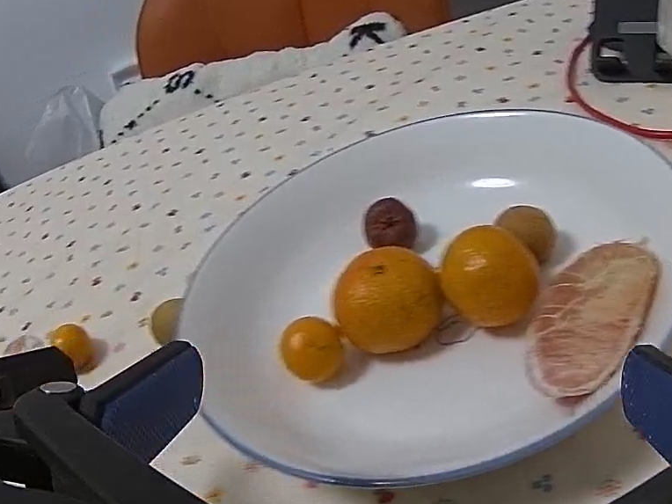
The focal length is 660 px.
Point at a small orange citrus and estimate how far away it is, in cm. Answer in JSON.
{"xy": [387, 303], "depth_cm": 23.5}
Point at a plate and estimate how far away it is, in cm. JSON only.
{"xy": [431, 414], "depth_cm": 22.3}
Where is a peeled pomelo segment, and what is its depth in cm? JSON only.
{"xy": [592, 315], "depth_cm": 20.7}
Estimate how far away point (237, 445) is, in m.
0.189
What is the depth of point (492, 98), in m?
0.426
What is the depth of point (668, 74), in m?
0.379
